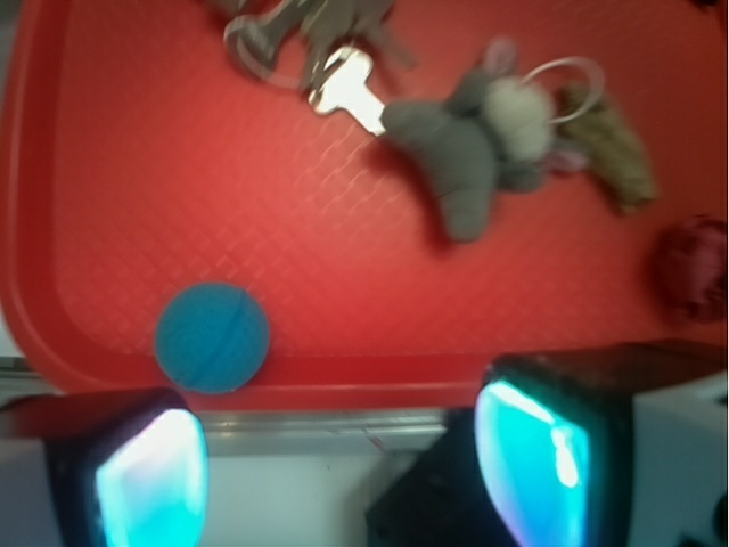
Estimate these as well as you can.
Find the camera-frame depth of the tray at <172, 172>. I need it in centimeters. roughly 17.4 centimeters
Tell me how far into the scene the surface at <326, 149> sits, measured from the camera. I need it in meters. roughly 0.177 meters
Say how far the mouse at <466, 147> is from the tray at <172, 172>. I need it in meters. roughly 0.133 meters
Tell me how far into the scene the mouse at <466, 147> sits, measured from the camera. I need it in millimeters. roughly 156 millimeters
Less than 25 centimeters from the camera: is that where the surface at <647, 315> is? yes
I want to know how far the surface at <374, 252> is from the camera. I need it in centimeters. roughly 17.9 centimeters
